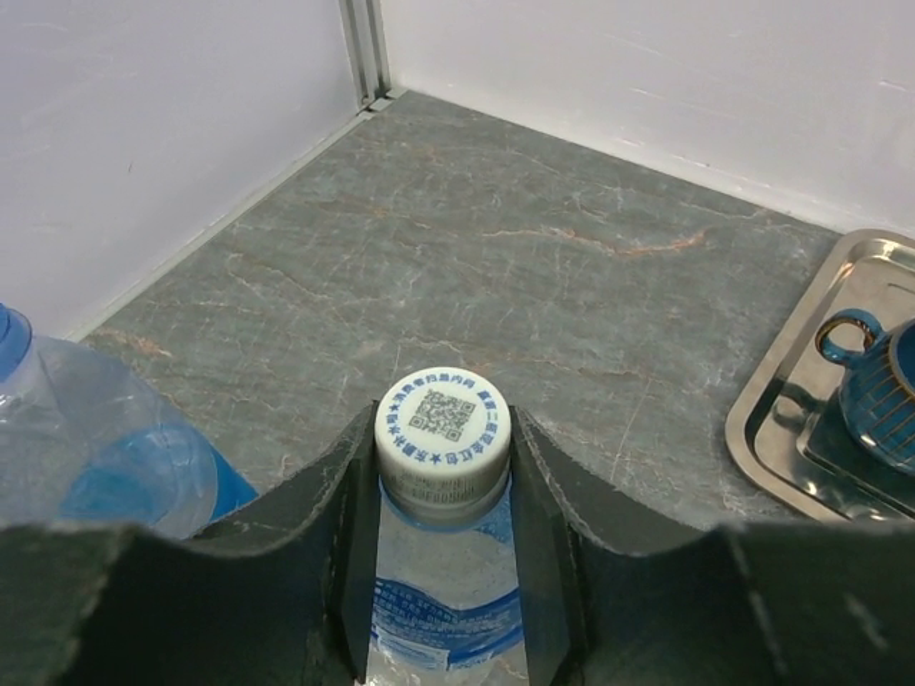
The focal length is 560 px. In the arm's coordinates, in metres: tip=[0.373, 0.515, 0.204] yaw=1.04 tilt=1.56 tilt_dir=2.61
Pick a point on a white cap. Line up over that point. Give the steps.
White cap: pixel (443, 422)
Where the gripper would land: (447, 422)
Error right in the image ≈ 0.001 m
Error up in the image ≈ -0.015 m
Image right, in the arm's axes = (cos(yaw), sin(yaw)) = (cos(1.04), sin(1.04)) = (0.506, 0.862)
Image up, in the arm's axes = (-sin(yaw), cos(yaw)) = (-0.862, 0.506)
Move = error right × image right + error up × image up = 0.001 × (0.506, 0.862) + (-0.015) × (-0.862, 0.506) = (0.013, -0.007) m
Target = tip + move = (0.373, 0.515) + (0.013, -0.007) = (0.386, 0.508) m
Length of the move = √(0.013² + (-0.007)²) = 0.015 m
Lined up already (within 0.02 m)? 0.015 < 0.02, so yes
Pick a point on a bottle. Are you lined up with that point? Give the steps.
Bottle: pixel (96, 449)
Where the gripper would land: (447, 422)
Error right in the image ≈ -0.107 m
Error up in the image ≈ 0.004 m
Image right, in the arm's axes = (cos(yaw), sin(yaw)) = (cos(1.04), sin(1.04)) = (0.506, 0.862)
Image up, in the arm's axes = (-sin(yaw), cos(yaw)) = (-0.862, 0.506)
Move = error right × image right + error up × image up = -0.107 × (0.506, 0.862) + 0.004 × (-0.862, 0.506) = (-0.058, -0.090) m
Target = tip + move = (0.373, 0.515) + (-0.058, -0.090) = (0.315, 0.425) m
Length of the move = √((-0.058)² + (-0.090)²) = 0.107 m
Lined up (within 0.02 m)? 0.107 ≥ 0.02, so no
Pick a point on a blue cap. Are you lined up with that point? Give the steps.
Blue cap: pixel (20, 329)
Where the gripper would land: (447, 422)
Error right in the image ≈ -0.110 m
Error up in the image ≈ 0.017 m
Image right, in the arm's axes = (cos(yaw), sin(yaw)) = (cos(1.04), sin(1.04)) = (0.506, 0.862)
Image up, in the arm's axes = (-sin(yaw), cos(yaw)) = (-0.862, 0.506)
Move = error right × image right + error up × image up = -0.110 × (0.506, 0.862) + 0.017 × (-0.862, 0.506) = (-0.070, -0.086) m
Target = tip + move = (0.373, 0.515) + (-0.070, -0.086) = (0.303, 0.429) m
Length of the move = √((-0.070)² + (-0.086)²) = 0.111 m
Lined up (within 0.02 m)? 0.111 ≥ 0.02, so no
